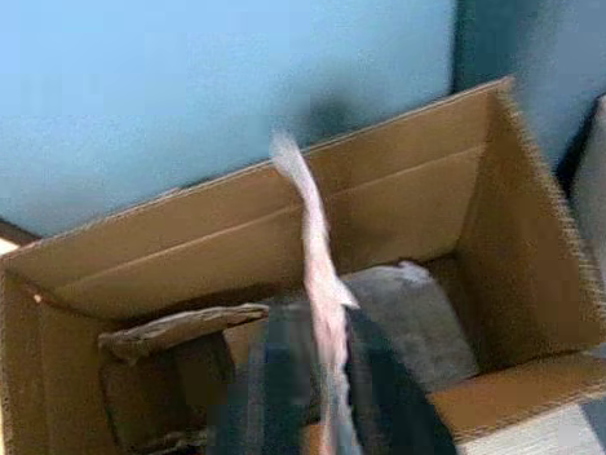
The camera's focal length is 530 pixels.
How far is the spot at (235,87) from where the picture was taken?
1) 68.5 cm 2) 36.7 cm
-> 2) 36.7 cm
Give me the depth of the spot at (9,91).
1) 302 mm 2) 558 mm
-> 1) 302 mm
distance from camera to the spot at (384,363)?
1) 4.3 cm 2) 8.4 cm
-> 2) 8.4 cm
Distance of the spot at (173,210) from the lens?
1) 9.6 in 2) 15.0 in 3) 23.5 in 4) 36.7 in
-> 2) 15.0 in
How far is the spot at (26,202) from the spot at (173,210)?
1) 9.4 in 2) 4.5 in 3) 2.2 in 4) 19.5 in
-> 2) 4.5 in
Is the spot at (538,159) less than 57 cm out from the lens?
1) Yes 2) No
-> 1) Yes
